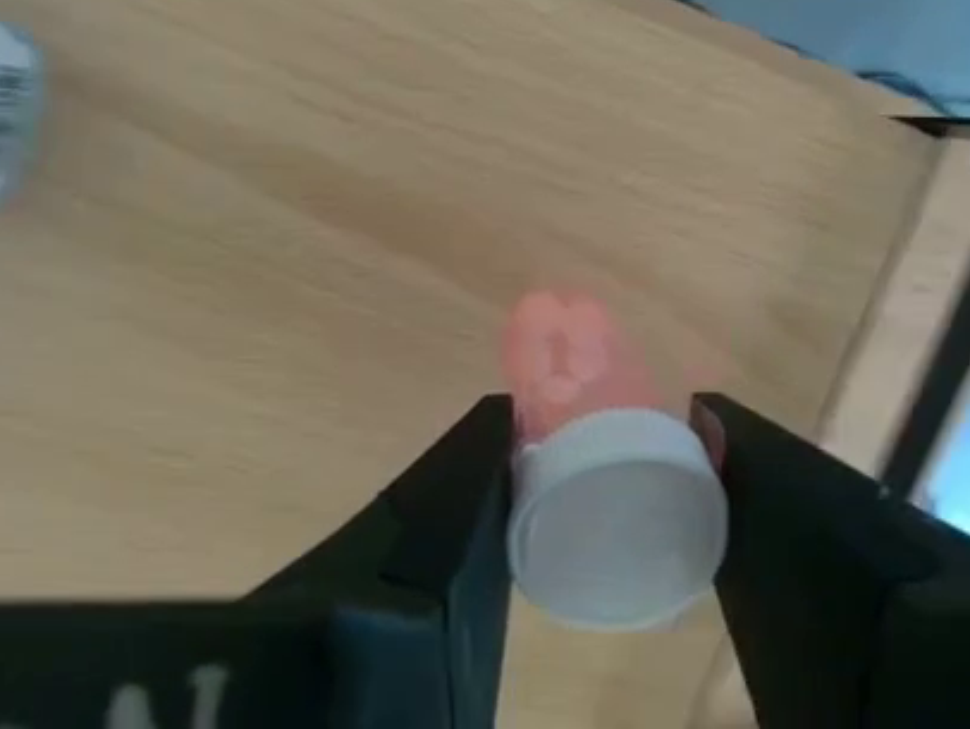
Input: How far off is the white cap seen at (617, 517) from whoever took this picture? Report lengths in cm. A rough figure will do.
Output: Around 8cm
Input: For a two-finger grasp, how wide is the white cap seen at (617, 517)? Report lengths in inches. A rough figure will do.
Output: Around 1in
